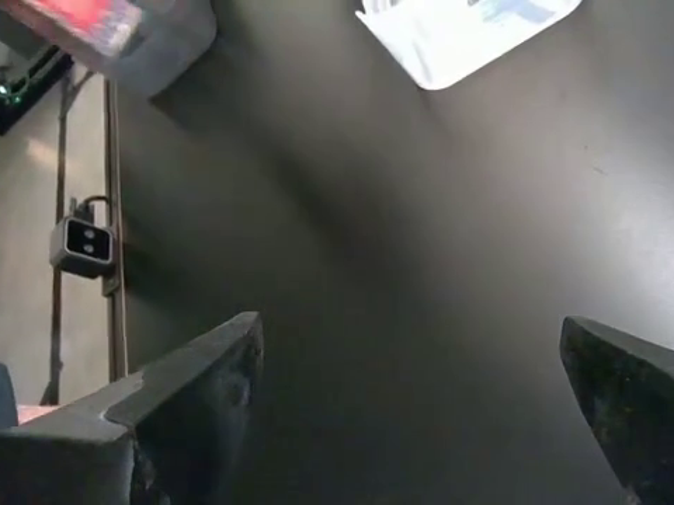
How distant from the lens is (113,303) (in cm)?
44.7

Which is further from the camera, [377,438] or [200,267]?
[200,267]

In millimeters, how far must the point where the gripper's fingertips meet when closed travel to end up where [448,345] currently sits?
153

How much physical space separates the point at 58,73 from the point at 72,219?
1.359ft

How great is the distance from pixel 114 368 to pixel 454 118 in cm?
35.4

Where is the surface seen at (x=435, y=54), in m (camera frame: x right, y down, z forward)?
(0.073, -0.145, 0.326)

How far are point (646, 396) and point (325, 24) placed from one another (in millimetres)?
415

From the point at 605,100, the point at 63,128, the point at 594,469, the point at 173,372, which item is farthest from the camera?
the point at 63,128

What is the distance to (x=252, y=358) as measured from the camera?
102mm

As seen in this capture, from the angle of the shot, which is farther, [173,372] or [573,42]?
[573,42]

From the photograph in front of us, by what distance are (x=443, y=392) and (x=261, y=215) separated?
0.671 feet

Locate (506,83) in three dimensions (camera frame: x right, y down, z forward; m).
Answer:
(0.110, -0.110, 0.286)

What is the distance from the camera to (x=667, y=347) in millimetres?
194

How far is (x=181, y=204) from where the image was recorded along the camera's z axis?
0.439m

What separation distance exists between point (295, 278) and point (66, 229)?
0.821ft

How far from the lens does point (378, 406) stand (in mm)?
263

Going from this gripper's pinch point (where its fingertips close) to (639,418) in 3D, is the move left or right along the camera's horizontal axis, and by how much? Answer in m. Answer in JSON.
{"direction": "right", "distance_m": 0.035}

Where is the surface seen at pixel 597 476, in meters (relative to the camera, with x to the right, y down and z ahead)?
(0.117, 0.101, 0.193)

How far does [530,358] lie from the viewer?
0.225 m

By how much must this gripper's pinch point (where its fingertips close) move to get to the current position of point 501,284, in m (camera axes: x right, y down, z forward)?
(0.073, -0.002, 0.138)

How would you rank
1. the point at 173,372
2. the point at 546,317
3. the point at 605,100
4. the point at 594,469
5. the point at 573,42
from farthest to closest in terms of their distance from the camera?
1. the point at 573,42
2. the point at 605,100
3. the point at 546,317
4. the point at 594,469
5. the point at 173,372

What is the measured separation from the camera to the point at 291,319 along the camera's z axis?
32.1 centimetres

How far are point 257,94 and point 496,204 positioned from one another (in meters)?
0.266

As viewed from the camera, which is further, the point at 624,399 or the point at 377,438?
the point at 377,438

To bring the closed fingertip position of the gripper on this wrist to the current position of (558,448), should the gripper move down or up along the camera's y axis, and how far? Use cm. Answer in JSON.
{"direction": "down", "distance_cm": 7.3}

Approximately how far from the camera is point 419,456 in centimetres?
24.0

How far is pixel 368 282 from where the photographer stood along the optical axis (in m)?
0.295
